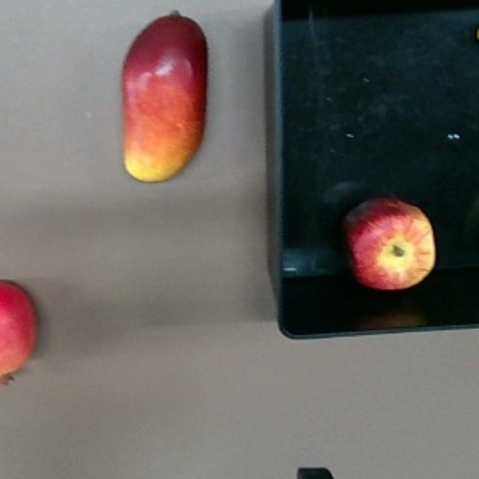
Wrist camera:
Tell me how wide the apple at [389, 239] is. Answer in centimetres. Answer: 6.3
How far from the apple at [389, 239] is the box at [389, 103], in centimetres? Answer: 11.1
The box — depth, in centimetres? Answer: 49.8
